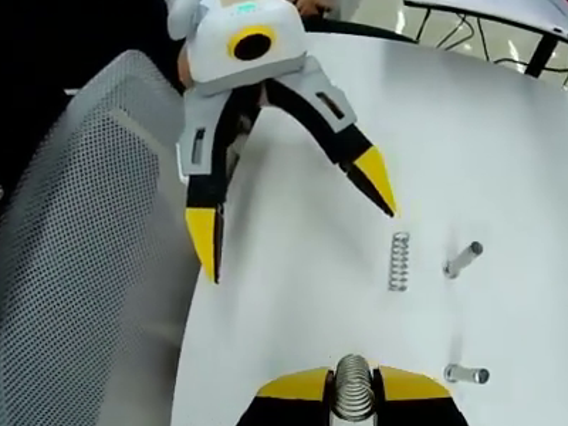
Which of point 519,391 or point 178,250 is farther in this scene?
point 178,250

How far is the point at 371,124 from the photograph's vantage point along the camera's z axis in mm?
331

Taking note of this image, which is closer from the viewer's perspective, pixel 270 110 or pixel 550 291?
pixel 550 291

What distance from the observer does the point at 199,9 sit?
147 mm

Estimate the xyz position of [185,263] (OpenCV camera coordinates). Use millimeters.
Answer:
(-109, 52, 314)

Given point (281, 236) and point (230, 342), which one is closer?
point (230, 342)

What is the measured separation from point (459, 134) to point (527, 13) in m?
0.20

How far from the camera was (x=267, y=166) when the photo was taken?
1.055 feet

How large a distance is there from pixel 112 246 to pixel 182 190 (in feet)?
0.33

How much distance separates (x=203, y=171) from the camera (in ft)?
0.61

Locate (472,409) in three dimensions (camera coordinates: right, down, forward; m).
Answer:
(0.151, 0.165, 0.175)

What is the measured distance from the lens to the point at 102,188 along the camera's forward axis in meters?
0.23

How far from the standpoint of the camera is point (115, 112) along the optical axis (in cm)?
22.5

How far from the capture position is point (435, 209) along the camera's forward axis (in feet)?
0.88

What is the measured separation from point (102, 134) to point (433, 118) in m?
0.36

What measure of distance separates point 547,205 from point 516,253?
0.09m

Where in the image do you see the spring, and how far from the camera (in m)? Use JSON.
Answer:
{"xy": [354, 389], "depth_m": 0.097}

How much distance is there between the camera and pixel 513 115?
1.039 ft
